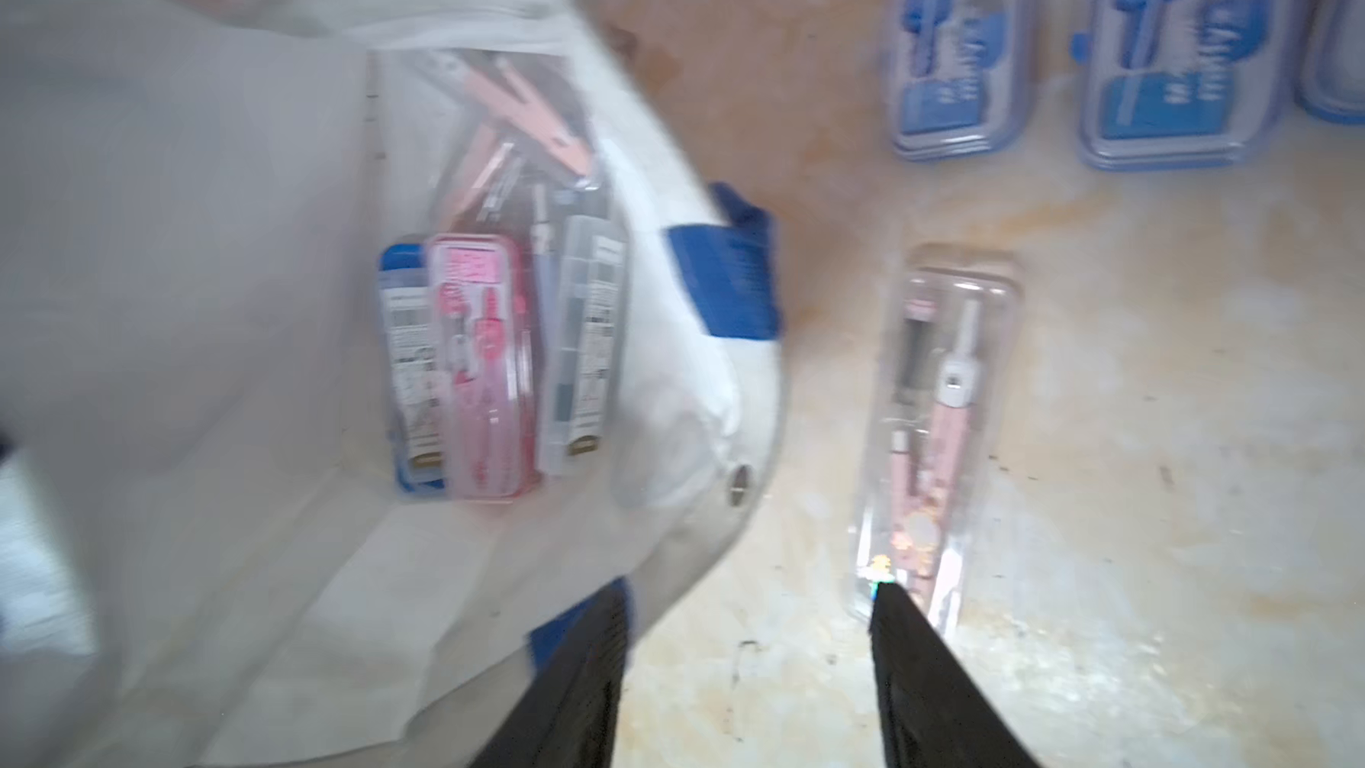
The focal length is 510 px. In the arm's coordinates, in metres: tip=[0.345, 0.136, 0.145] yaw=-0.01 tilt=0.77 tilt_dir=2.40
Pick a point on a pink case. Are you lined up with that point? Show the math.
Pink case: pixel (481, 307)
Spot straight below the gripper: (938, 478)
Error right in the image: about -0.228 m
Error up in the image: about 0.068 m
Image right, in the arm's axes = (cos(yaw), sin(yaw)) = (cos(-0.01), sin(-0.01)) = (1.000, -0.010)
Image up, in the arm's axes = (-sin(yaw), cos(yaw)) = (0.010, 1.000)
Move = error right * image right + error up * image up = -0.228 * (1.000, -0.010) + 0.068 * (0.010, 1.000) = (-0.227, 0.070) m
Goal = tip + move = (0.345, 0.136) + (-0.227, 0.070) = (0.118, 0.206) m
Distance to move = sqrt((-0.227)^2 + 0.070^2) = 0.238 m
Lined up (within 0.02 m)? 0.238 >= 0.02, so no
